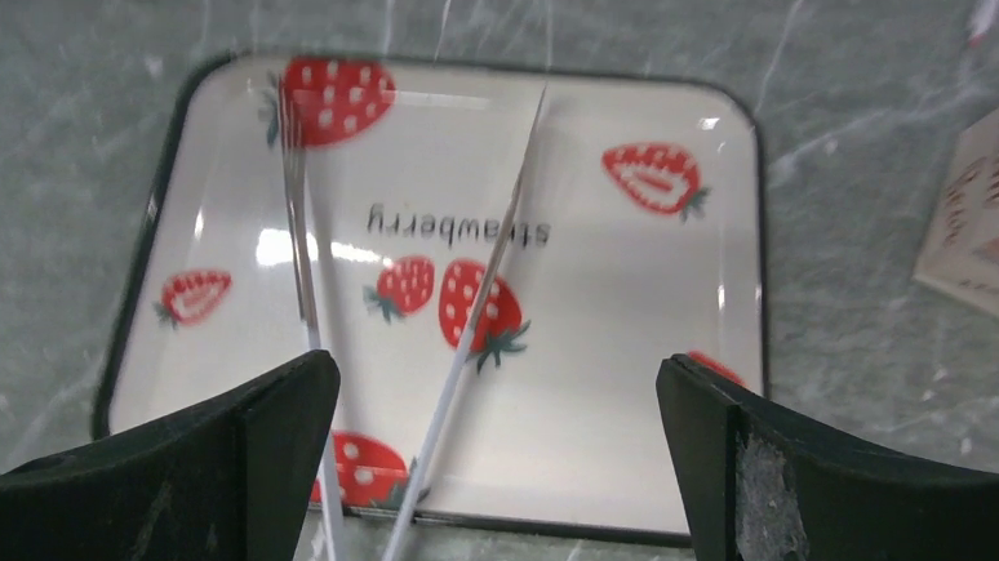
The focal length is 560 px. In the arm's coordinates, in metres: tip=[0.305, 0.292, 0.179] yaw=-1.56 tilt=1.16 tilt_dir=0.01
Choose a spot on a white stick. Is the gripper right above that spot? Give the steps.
White stick: at (429, 445)
Going straight down, the gripper lands at: (512, 417)
Offset right in the image ≈ -0.045 m
Offset up in the image ≈ -0.015 m
Image right, in the arm's axes = (cos(yaw), sin(yaw)) = (cos(-1.56), sin(-1.56)) = (0.011, -1.000)
Image up, in the arm's axes = (-sin(yaw), cos(yaw)) = (1.000, 0.011)
Move = offset right × image right + offset up × image up = -0.045 × (0.011, -1.000) + (-0.015) × (1.000, 0.011) = (-0.015, 0.045) m
Target = tip + move = (0.305, 0.292) + (-0.015, 0.045) = (0.290, 0.337) m
Length of the move = √((-0.015)² + 0.045²) = 0.047 m
Lined up (within 0.02 m)? 0.047 ≥ 0.02, so no
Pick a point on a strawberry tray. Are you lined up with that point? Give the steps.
Strawberry tray: at (626, 288)
Going straight down, the gripper lands at: (512, 417)
Offset right in the image ≈ 0.067 m
Offset up in the image ≈ 0.073 m
Image right, in the arm's axes = (cos(yaw), sin(yaw)) = (cos(-1.56), sin(-1.56)) = (0.011, -1.000)
Image up, in the arm's axes = (-sin(yaw), cos(yaw)) = (1.000, 0.011)
Move = offset right × image right + offset up × image up = 0.067 × (0.011, -1.000) + 0.073 × (1.000, 0.011) = (0.074, -0.066) m
Target = tip + move = (0.305, 0.292) + (0.074, -0.066) = (0.379, 0.226) m
Length of the move = √(0.074² + (-0.066)²) = 0.099 m
Lined up (within 0.02 m)? 0.099 ≥ 0.02, so no
